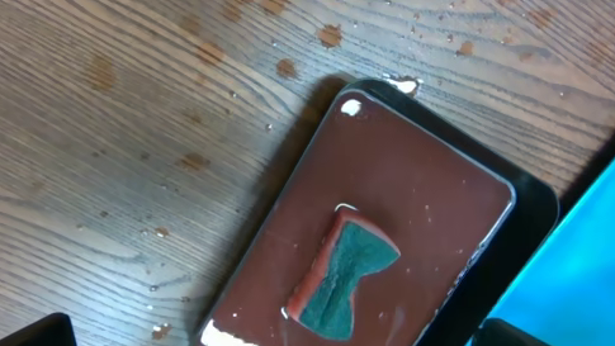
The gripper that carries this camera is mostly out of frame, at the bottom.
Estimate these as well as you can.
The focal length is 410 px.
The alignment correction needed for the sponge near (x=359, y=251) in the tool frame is 6 cm right and 11 cm down.
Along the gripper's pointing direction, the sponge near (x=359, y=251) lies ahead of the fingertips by 20 cm.
